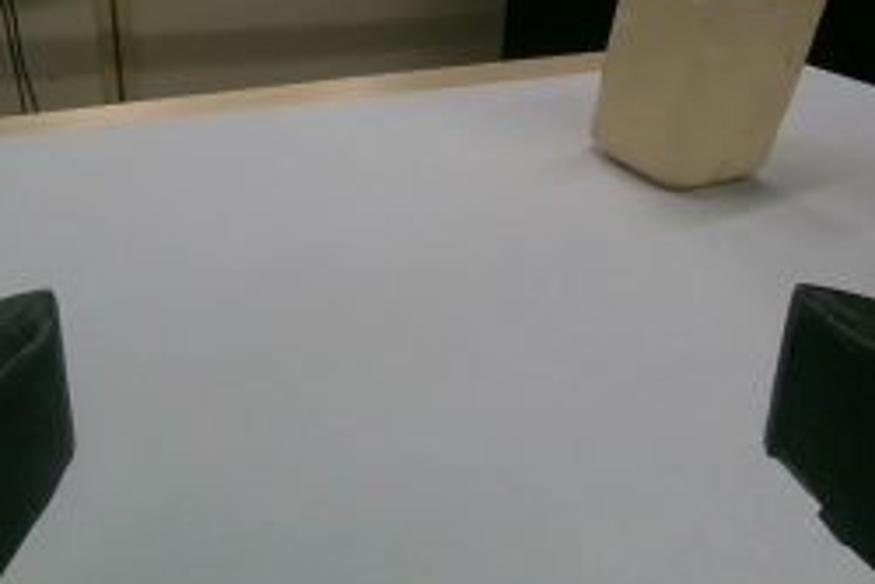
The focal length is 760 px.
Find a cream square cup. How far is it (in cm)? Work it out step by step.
Position in the image: (708, 75)
Opposite edges: (605, 49), (792, 96)
Span in the image = sqrt((792 - 605)**2 + (96 - 49)**2) = 193 px
Actual span ~ 10.0 cm
Depth = focal length * actual span / span in the image = 760 * 10.0 / 193 = 39.4 cm
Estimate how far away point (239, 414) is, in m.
0.247
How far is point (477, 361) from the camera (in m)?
0.278
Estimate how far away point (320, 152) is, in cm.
43.4
